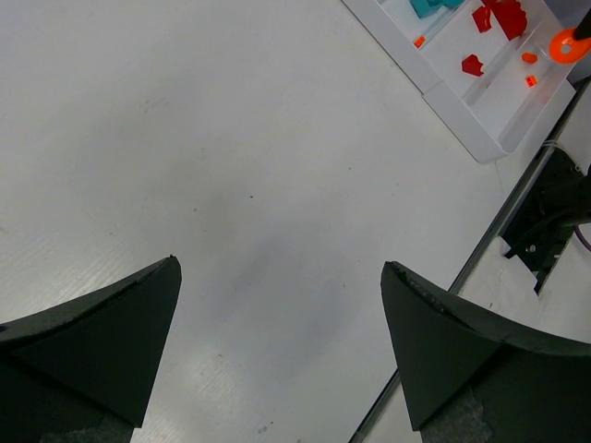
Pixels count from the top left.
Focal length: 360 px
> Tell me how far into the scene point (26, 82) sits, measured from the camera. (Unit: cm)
around 32.3 cm
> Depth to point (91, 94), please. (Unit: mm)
around 340 mm
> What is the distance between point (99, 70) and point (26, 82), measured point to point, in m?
around 0.062 m
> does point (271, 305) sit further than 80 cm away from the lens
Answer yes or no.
no
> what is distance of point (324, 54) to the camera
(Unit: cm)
around 43.8 cm
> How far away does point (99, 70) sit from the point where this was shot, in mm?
around 346 mm
